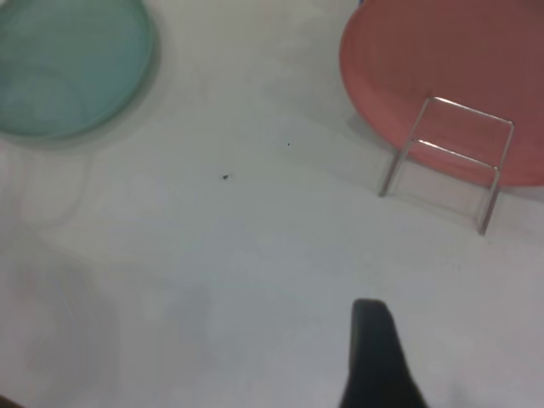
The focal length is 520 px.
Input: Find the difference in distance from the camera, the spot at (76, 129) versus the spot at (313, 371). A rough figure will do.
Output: 11 centimetres
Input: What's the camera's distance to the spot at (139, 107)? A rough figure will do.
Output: 52 centimetres
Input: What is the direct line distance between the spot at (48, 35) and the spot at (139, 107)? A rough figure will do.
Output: 15 centimetres
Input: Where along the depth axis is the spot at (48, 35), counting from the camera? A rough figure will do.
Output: 57 centimetres
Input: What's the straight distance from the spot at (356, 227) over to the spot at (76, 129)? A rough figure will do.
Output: 29 centimetres
